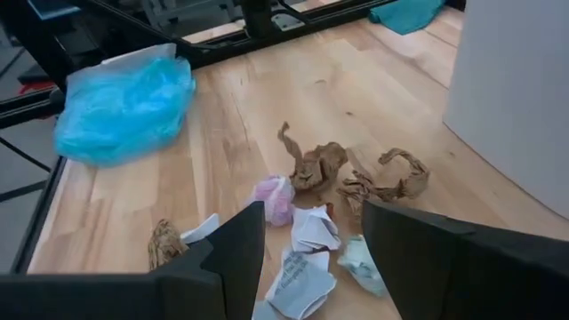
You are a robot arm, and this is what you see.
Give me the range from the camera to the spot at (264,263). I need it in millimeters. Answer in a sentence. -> It's 259 millimetres away.
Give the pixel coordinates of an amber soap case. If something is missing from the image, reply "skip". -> skip
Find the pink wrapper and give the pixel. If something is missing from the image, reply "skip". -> (273,197)
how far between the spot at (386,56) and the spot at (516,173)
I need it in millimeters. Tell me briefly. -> Somewhere around 277 millimetres.
